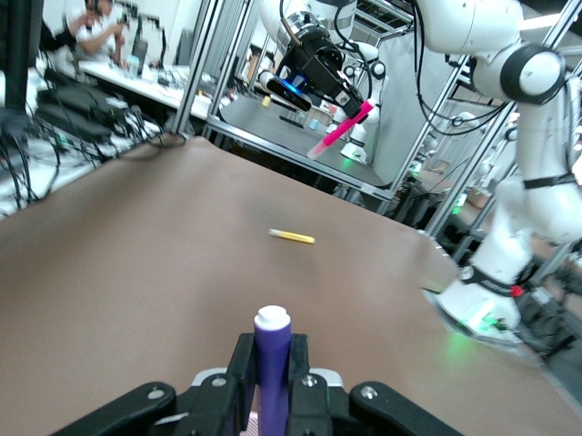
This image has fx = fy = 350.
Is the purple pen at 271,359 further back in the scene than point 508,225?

no

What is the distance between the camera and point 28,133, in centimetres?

81.9 cm.

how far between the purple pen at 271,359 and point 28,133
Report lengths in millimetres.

About 947 mm.

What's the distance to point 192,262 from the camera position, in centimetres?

69.6 cm or so.

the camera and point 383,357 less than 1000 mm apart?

yes

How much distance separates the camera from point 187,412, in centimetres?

Depth: 10.6 cm.

